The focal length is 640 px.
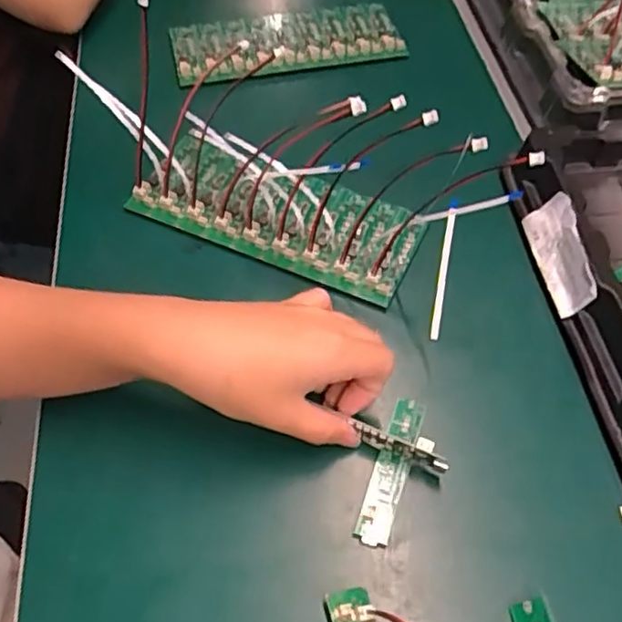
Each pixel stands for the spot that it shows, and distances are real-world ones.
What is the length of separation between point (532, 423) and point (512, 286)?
3.49 inches

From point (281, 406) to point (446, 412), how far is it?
0.381 ft

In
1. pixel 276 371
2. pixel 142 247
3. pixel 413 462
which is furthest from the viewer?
pixel 142 247

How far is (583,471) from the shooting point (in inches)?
13.94

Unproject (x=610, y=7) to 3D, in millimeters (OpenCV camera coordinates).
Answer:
(244, -247, 536)

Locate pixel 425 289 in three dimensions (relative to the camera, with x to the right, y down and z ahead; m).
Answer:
(0.071, -0.013, 0.403)

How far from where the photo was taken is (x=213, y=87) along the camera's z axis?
0.55 meters

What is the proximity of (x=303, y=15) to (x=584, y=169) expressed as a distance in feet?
0.93

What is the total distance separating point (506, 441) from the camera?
364 millimetres

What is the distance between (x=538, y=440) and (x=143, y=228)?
0.29m

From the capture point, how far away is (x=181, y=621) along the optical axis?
29.8 cm

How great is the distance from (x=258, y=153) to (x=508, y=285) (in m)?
0.18

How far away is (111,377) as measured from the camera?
0.32 m

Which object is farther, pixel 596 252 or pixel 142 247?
pixel 142 247

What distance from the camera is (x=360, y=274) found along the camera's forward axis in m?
0.41

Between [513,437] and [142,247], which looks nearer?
[513,437]

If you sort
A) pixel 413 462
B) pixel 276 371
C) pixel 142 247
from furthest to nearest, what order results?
pixel 142 247, pixel 413 462, pixel 276 371

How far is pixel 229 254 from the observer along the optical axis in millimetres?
429

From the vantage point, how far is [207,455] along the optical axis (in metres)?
0.35

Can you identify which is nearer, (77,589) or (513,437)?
(77,589)

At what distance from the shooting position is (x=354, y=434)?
34.5cm

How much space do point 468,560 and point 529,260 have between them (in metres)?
0.20

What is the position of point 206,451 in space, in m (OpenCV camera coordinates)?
(-0.057, 0.077, 0.349)
